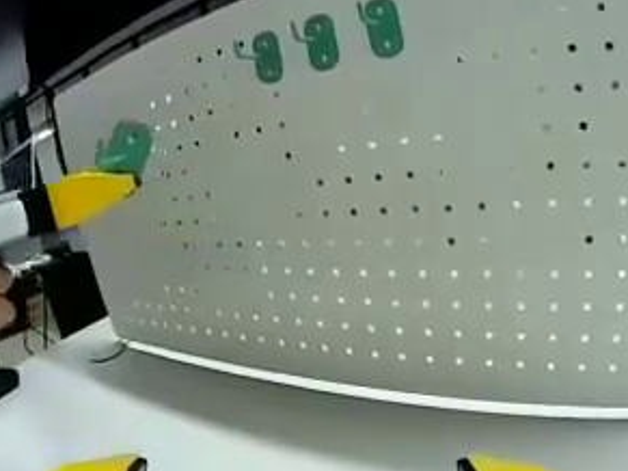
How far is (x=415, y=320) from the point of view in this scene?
36.7 cm

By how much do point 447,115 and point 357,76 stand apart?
0.074 metres

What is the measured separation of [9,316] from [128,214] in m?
0.261

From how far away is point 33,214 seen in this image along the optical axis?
0.709 ft

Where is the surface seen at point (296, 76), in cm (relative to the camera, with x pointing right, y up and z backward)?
(-1.3, 12.8, -35.3)

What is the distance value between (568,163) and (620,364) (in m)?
0.161

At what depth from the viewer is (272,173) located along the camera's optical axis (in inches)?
15.49

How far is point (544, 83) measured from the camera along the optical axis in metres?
0.263

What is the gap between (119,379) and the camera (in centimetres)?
52.2

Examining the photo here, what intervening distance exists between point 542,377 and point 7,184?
44.00 inches

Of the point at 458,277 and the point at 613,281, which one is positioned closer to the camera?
the point at 613,281

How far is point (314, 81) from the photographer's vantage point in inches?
13.64

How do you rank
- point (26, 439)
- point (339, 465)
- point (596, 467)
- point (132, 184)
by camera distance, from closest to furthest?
1. point (132, 184)
2. point (596, 467)
3. point (339, 465)
4. point (26, 439)

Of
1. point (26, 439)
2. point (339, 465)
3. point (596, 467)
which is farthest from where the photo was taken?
point (26, 439)

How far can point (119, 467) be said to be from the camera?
9.1 cm

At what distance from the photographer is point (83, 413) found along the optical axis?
1.478 ft

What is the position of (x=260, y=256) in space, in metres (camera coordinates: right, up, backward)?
(-0.051, -0.019, -0.431)

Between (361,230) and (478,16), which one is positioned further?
(361,230)

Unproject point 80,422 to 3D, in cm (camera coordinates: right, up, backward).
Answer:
(-25.9, -20.9, -43.2)

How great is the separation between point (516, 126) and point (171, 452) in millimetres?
392

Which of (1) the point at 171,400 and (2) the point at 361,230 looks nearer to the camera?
(2) the point at 361,230

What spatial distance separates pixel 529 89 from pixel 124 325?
579mm

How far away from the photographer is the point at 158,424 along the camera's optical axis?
0.419m
